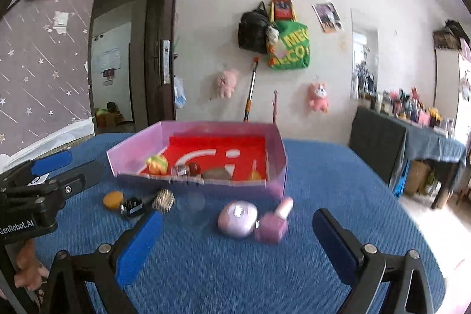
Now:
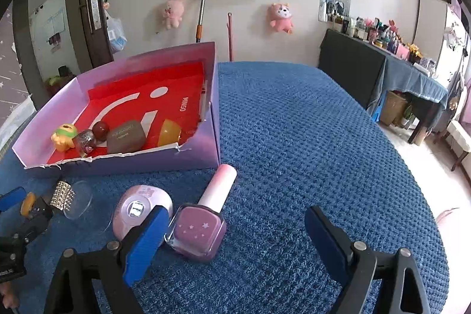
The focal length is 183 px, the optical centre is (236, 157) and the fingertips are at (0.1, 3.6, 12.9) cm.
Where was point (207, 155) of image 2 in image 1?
[277, 192]
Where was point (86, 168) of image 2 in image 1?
[190, 188]
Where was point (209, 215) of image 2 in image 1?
[281, 218]
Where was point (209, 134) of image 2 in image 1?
[282, 180]
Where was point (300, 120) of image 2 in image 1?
[330, 183]
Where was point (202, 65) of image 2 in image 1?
[265, 139]
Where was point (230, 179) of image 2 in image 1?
[290, 204]
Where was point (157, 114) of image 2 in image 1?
[235, 167]
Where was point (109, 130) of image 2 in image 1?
[200, 170]
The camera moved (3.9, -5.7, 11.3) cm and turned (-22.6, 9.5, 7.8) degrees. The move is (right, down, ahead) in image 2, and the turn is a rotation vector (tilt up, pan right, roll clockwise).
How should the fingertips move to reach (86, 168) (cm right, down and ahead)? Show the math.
Match in image 1: (190, 188)
Lens distortion: too large to triangulate
Depth ≈ 14.1 cm
Right of the camera ≈ -15.5 cm
Down from the camera ≈ 1.2 cm
From the fingertips = (right, down, depth) - fingertips = (-15.5, 1.2, 14.1) - (0.1, 3.6, 12.9) = (-15.6, -2.4, 1.2) cm
Between the fingers? no
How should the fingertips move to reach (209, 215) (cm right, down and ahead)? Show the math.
Match in image 1: (281, 218)
Lens distortion: small
Corrected for the turn = (281, 218) rotated by (22.6, -9.5, -7.8) degrees = (251, 139)
Parallax in y = 139 - 215 = -76 px
Pixels from centre = 139 - 157 = -18 px
Depth = (focal length · move down - pixels from centre · move ahead) / parallax = (183 · (-5.7) - (-18) · 11.3) / (-76) = (-1043.1 - (-203.4)) / (-76) = -839.7 / (-76) = 11.0 cm
Right of the camera ≈ -1.7 cm
Down from the camera ≈ 3.7 cm
From the fingertips = (right, down, depth) - fingertips = (-1.7, 3.7, 11.0) - (0.1, 3.6, 12.9) = (-1.8, 0.1, -1.9) cm
Between the fingers? yes
